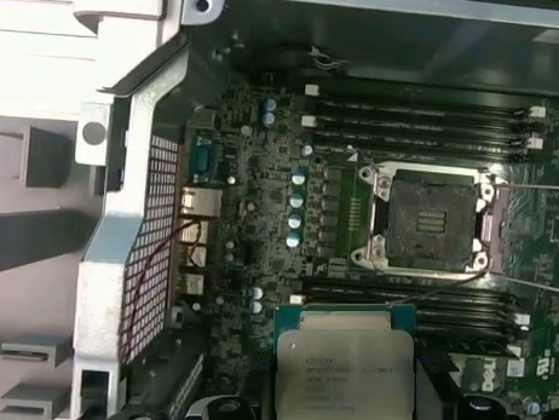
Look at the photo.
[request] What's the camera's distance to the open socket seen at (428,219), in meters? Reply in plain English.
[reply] The open socket seen at (428,219) lies at roughly 0.318 meters from the camera.
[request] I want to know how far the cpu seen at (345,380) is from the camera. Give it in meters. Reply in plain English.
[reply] Relative to the camera, the cpu seen at (345,380) sits at a depth of 0.150 meters.
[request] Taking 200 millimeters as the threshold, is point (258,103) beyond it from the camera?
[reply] yes
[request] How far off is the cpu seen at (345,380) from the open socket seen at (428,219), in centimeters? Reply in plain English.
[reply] As the crow flies, the open socket seen at (428,219) to the cpu seen at (345,380) is 19.2 centimeters.
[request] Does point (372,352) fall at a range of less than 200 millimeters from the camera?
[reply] yes
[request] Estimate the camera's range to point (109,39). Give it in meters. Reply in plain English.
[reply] The range from the camera to point (109,39) is 0.177 meters.
